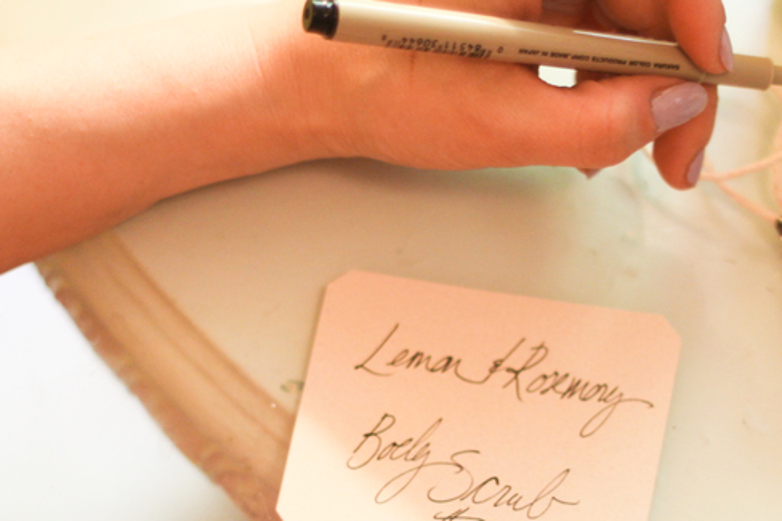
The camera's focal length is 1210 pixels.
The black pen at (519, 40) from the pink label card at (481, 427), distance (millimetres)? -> Approx. 97 mm
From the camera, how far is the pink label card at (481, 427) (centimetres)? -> Approx. 31.3 cm
